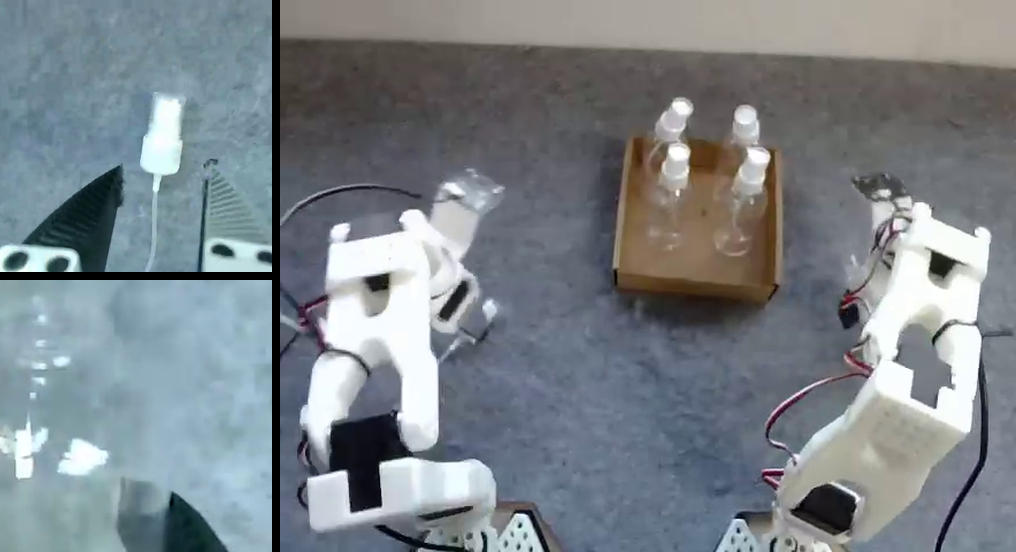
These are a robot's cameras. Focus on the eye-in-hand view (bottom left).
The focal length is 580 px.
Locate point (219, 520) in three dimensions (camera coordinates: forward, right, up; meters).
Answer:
(0.139, 0.019, -0.024)

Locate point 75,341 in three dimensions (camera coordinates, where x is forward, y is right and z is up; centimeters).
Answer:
(10.8, -1.1, 1.4)

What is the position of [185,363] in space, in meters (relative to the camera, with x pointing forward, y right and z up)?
(0.120, 0.010, 0.011)

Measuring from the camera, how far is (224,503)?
137mm

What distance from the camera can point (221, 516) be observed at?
5.46 inches

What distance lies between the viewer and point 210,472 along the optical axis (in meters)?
0.133

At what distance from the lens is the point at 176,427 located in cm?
12.7

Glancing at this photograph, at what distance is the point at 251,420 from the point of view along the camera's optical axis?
128mm

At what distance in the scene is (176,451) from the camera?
13.0 centimetres

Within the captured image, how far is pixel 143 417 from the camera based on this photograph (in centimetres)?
12.1

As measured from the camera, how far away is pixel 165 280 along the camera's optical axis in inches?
4.40

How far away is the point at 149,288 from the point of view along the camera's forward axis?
0.368ft

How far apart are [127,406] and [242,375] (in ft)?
0.081

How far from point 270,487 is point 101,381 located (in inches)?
1.91
